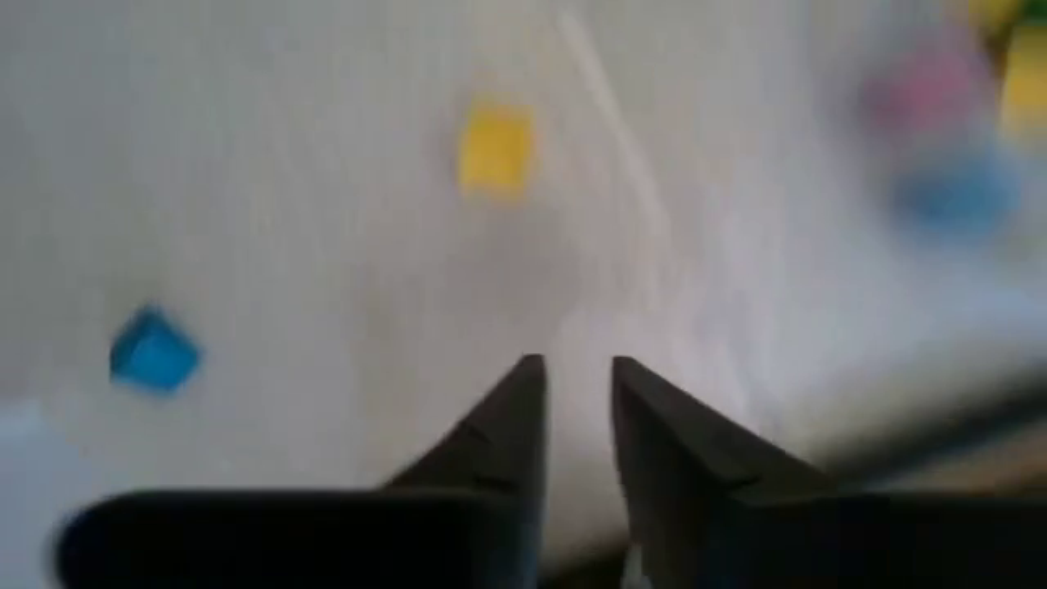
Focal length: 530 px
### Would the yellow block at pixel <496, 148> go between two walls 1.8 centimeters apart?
No

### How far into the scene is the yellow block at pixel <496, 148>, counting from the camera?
It's roughly 24.7 centimeters from the lens.

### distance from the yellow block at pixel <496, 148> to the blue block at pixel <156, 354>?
Approximately 19.9 centimeters.

